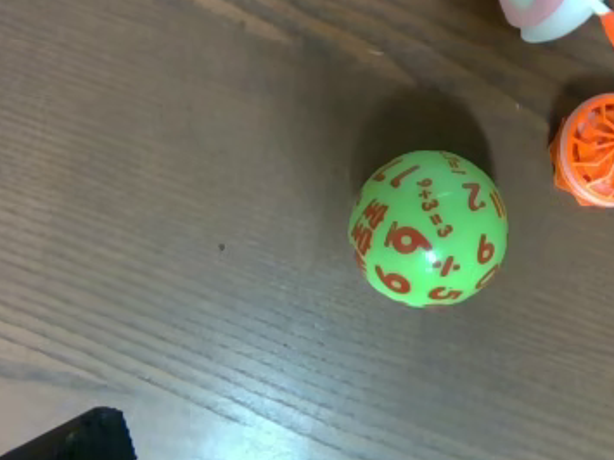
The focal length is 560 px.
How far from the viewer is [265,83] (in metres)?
0.28

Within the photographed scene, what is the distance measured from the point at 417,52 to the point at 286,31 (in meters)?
0.07

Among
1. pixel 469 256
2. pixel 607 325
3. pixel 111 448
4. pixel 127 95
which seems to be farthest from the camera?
pixel 127 95

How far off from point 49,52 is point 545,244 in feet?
0.84

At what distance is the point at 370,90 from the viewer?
274mm

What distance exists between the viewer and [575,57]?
26.6 centimetres

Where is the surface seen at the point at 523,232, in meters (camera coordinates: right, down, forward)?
(0.107, 0.001, 0.265)

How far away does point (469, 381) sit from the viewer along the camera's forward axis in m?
0.26

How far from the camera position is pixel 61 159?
286 millimetres

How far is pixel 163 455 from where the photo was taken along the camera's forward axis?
0.906 feet

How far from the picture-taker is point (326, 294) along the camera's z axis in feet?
0.89

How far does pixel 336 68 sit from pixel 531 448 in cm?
21.0

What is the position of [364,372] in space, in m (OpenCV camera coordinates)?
(0.028, 0.069, 0.269)

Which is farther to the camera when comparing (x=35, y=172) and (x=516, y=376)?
(x=35, y=172)

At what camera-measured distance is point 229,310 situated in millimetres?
276

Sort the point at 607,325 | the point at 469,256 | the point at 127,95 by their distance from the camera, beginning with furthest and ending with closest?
the point at 127,95 → the point at 607,325 → the point at 469,256

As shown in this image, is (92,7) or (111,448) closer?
(111,448)

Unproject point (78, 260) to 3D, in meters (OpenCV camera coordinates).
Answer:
(-0.106, 0.015, 0.283)

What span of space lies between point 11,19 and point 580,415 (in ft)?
1.10

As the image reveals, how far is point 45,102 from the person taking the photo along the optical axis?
11.32 inches

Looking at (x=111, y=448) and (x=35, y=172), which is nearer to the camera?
(x=111, y=448)

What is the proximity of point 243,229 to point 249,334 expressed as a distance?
0.05 meters

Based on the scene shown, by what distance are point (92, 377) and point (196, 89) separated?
14.6cm
